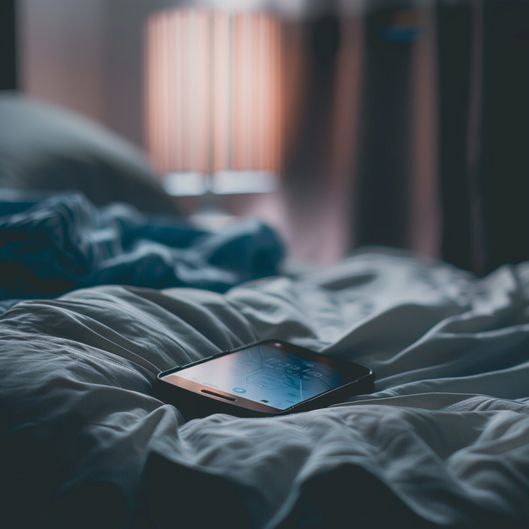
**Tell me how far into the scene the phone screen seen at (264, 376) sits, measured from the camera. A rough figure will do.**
I'd estimate 0.56 m.

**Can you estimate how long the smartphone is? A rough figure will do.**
0.13 m end to end.

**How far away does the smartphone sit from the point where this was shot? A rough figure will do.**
Around 0.56 m.

